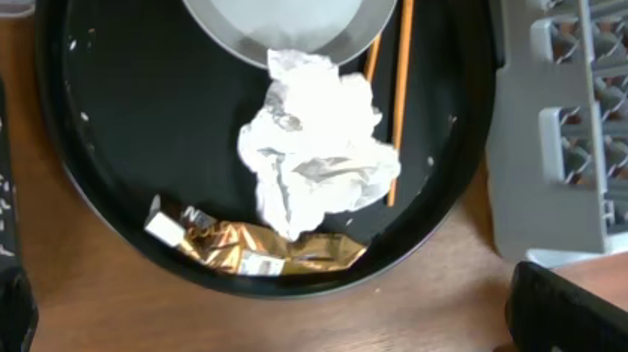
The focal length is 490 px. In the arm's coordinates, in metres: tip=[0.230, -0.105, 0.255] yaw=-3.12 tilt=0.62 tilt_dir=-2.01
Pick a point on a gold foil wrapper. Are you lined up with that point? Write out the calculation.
Gold foil wrapper: pixel (239, 247)
Going straight down, the gripper lands at: (160, 198)
Error right in the picture: about 0.054 m
Error up in the picture: about -0.035 m
Picture right, in the arm's axes = (cos(yaw), sin(yaw)) = (cos(-3.12), sin(-3.12)) = (-1.000, -0.022)
Picture up, in the arm's axes = (-sin(yaw), cos(yaw)) = (0.022, -1.000)
Move = error right * picture right + error up * picture up = 0.054 * (-1.000, -0.022) + (-0.035) * (0.022, -1.000) = (-0.055, 0.034) m
New position = tip + move = (0.230, -0.105) + (-0.055, 0.034) = (0.175, -0.071) m
Distance to move = sqrt((-0.055)^2 + 0.034^2) = 0.065 m
Lined up (within 0.02 m)? 0.065 >= 0.02, so no
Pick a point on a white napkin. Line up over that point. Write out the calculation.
White napkin: pixel (325, 170)
Going straight down, the gripper lands at: (160, 198)
Error right in the picture: about 0.119 m
Error up in the picture: about 0.020 m
Picture right, in the arm's axes = (cos(yaw), sin(yaw)) = (cos(-3.12), sin(-3.12)) = (-1.000, -0.022)
Picture up, in the arm's axes = (-sin(yaw), cos(yaw)) = (0.022, -1.000)
Move = error right * picture right + error up * picture up = 0.119 * (-1.000, -0.022) + 0.020 * (0.022, -1.000) = (-0.119, -0.023) m
New position = tip + move = (0.230, -0.105) + (-0.119, -0.023) = (0.111, -0.128) m
Distance to move = sqrt((-0.119)^2 + (-0.023)^2) = 0.121 m
Lined up before moving (within 0.02 m)? 0.121 >= 0.02, so no
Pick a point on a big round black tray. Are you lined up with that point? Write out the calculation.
Big round black tray: pixel (152, 98)
Going straight down, the gripper lands at: (160, 198)
Error right in the picture: about -0.007 m
Error up in the picture: about 0.071 m
Picture right, in the arm's axes = (cos(yaw), sin(yaw)) = (cos(-3.12), sin(-3.12)) = (-1.000, -0.022)
Picture up, in the arm's axes = (-sin(yaw), cos(yaw)) = (0.022, -1.000)
Move = error right * picture right + error up * picture up = -0.007 * (-1.000, -0.022) + 0.071 * (0.022, -1.000) = (0.009, -0.071) m
New position = tip + move = (0.230, -0.105) + (0.009, -0.071) = (0.239, -0.176) m
Distance to move = sqrt(0.009^2 + (-0.071)^2) = 0.072 m
Lined up (within 0.02 m)? 0.072 >= 0.02, so no
